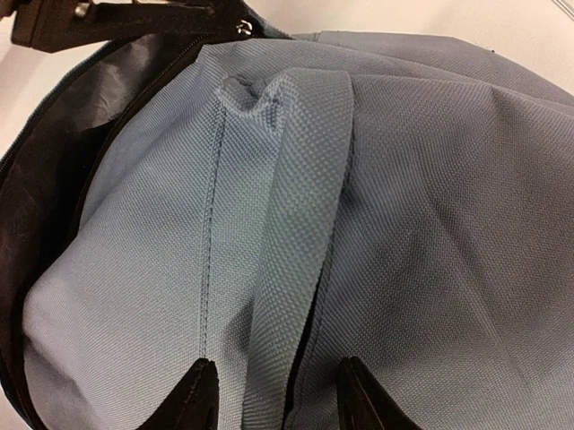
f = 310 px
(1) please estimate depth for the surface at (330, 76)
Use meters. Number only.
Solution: 0.079
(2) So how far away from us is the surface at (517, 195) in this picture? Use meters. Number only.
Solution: 0.085
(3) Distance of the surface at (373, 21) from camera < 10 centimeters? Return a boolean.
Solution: false
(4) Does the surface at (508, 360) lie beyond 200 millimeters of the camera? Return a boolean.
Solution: false
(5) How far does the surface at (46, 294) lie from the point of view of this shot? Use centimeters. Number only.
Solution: 12.4
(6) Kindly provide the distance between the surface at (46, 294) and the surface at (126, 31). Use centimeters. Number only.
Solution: 13.0
